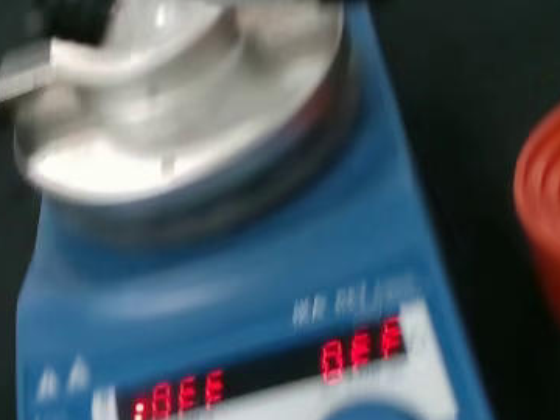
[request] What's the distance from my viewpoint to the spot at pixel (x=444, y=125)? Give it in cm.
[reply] 43.7 centimeters
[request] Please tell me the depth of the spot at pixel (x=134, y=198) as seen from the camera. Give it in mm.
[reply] 336 millimeters
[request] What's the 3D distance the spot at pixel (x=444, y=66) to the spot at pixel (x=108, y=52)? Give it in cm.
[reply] 18.8 centimeters
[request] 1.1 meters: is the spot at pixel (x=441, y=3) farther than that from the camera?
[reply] no
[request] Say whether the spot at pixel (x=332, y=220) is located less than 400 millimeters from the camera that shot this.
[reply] yes
